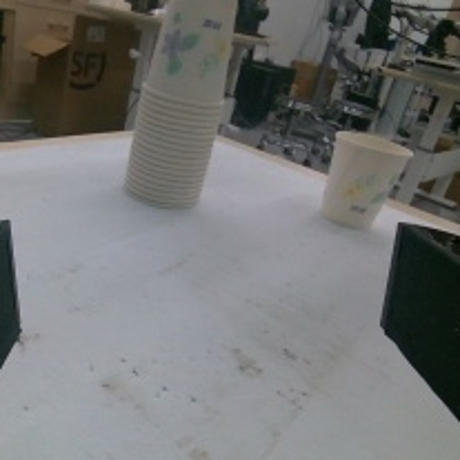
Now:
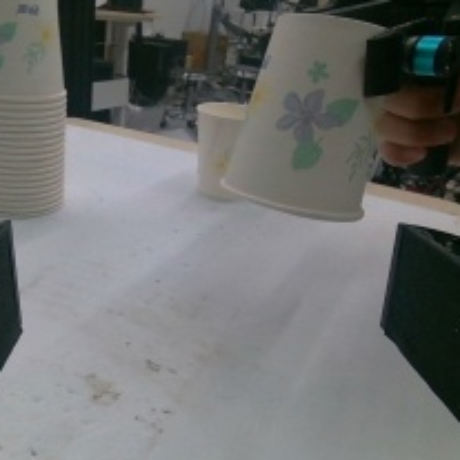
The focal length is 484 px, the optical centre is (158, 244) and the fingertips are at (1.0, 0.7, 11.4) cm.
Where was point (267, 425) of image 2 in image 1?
[395, 425]
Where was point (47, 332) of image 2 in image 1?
[195, 307]
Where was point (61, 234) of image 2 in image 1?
[199, 228]
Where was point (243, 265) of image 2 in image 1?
[367, 286]
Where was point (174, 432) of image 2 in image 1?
[312, 411]
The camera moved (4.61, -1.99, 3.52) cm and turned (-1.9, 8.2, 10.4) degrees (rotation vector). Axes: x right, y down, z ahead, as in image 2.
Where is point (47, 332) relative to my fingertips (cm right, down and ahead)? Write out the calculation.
Match in image 1: (195, 307)
Lens distortion: small
With the camera's turn undone = (195, 307) rotated by (1.9, -8.2, -10.4) degrees = (135, 289)
Parallax in x = 135 - 47 = 88 px
Pixels from centre = 135 - 158 = -23 px
Depth = (focal length × move right - pixels from centre × move ahead) / parallax = (484 × 4.61 - (-23) × 3.52) / 88 = (2231.24 - (-80.96)) / 88 = 2312.2 / 88 = 26.3 cm
Right of the camera = (x - centre x) × depth / focal length = (47 - 158) × 26.3 / 484 = -6.0 cm
Down from the camera = (y - centre y) × depth / focal length = (332 - 244) × 26.3 / 484 = 4.8 cm
Offset = (right, down, depth) - fingertips = (-6.0, 4.8, 26.3) - (1.0, 0.7, 11.4) = (-7.0, 4.1, 14.9) cm
Between the fingers? no
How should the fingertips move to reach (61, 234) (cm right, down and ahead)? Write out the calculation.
Match in image 1: (199, 228)
Lens distortion: small
With the camera's turn undone = (199, 228) rotated by (1.9, -8.2, -10.4) degrees = (125, 211)
Parallax in x = 125 - 61 = 64 px
Pixels from centre = 125 - 158 = -33 px
Depth = (focal length × move right - pixels from centre × move ahead) / parallax = (484 × 4.61 - (-33) × 3.52) / 64 = (2231.24 - (-116.16)) / 64 = 2347.4 / 64 = 36.7 cm
Right of the camera = (x - centre x) × depth / focal length = (61 - 158) × 36.7 / 484 = -7.4 cm
Down from the camera = (y - centre y) × depth / focal length = (234 - 244) × 36.7 / 484 = -0.8 cm
Offset = (right, down, depth) - fingertips = (-7.4, -0.8, 36.7) - (1.0, 0.7, 11.4) = (-8.4, -1.5, 25.3) cm
Between the fingers? no
